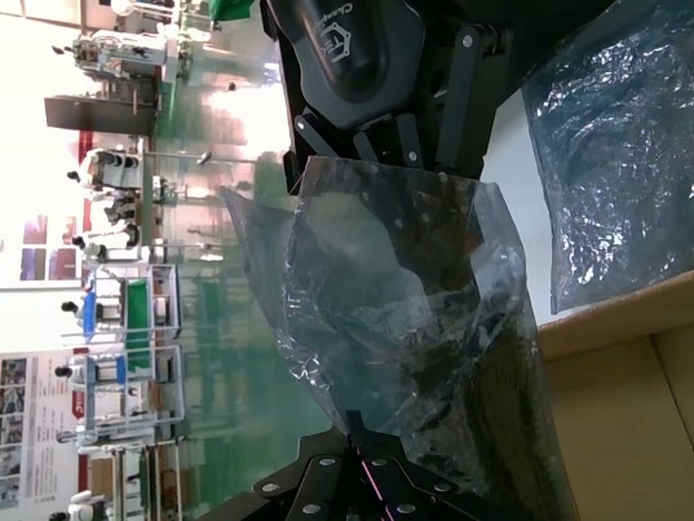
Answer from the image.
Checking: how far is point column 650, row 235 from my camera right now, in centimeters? Somewhere near 37.7 centimeters.
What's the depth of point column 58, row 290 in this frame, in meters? Somewhere near 6.555 meters.
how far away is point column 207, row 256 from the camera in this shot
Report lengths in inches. Point column 207, row 256 sits about 206.8 inches away.
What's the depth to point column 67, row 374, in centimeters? It's roughly 602.4 centimeters from the lens.
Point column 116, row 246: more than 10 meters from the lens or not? No
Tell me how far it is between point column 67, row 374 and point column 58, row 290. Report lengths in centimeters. About 120.0 centimeters apart.
